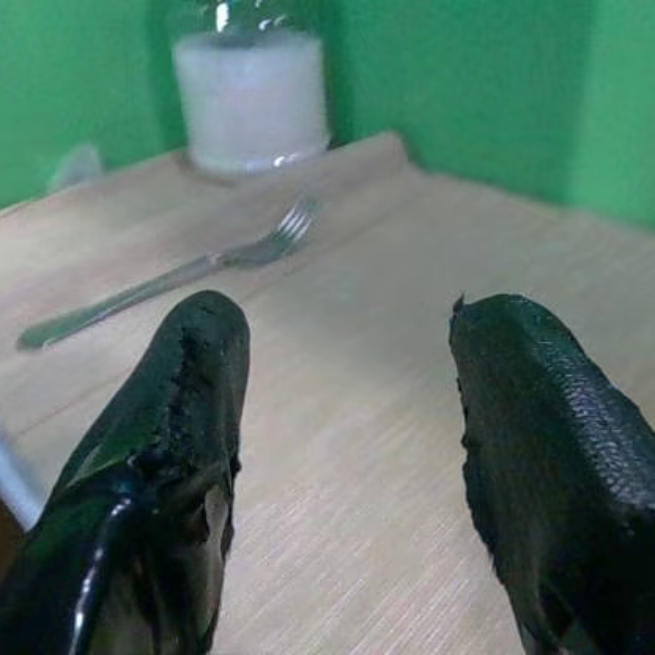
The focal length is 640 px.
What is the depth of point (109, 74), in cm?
45.8
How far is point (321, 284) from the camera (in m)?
0.341
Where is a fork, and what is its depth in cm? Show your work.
Location: (281, 241)
Edges: (34, 349), (315, 217)
Apparent span = sqrt((315 - 34)^2 + (349 - 217)^2) = 310 px
Physical span: about 17.5 cm
Depth = focal length * physical span / apparent span = 640 * 17.5 / 310 = 36.1 cm
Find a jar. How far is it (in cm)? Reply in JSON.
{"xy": [241, 18], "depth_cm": 40.2}
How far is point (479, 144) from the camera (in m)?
0.410
